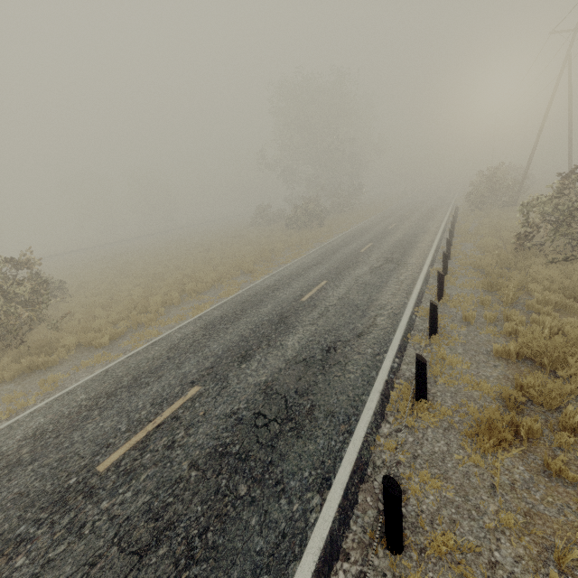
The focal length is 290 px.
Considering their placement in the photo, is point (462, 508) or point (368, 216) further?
point (368, 216)

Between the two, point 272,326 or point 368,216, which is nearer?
point 272,326

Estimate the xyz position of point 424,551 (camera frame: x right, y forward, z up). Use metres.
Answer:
(1.57, 3.37, -3.06)

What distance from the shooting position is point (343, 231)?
85.4ft

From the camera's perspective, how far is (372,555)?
291 cm

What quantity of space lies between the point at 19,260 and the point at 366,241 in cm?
1743

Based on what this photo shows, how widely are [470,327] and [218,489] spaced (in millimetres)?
7204

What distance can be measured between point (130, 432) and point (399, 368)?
5683 mm

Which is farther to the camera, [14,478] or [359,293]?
[359,293]

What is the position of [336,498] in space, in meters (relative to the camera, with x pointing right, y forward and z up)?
(0.64, 3.92, -2.84)

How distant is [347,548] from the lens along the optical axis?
11.4 ft

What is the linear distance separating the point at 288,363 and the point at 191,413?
236 cm

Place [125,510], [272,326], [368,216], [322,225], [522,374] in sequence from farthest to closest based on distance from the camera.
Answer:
[368,216] > [322,225] > [272,326] > [522,374] > [125,510]

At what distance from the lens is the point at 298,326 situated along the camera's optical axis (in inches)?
343

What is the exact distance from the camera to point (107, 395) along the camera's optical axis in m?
6.82

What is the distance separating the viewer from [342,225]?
94.2 ft

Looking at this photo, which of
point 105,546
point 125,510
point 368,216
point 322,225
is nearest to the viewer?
point 105,546

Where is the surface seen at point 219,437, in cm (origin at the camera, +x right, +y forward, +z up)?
(-121, 507, -261)

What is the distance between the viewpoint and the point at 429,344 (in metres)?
7.31

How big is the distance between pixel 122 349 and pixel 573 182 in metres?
16.8

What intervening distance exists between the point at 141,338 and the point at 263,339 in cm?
468

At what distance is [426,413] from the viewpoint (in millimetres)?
5270

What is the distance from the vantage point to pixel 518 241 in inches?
452
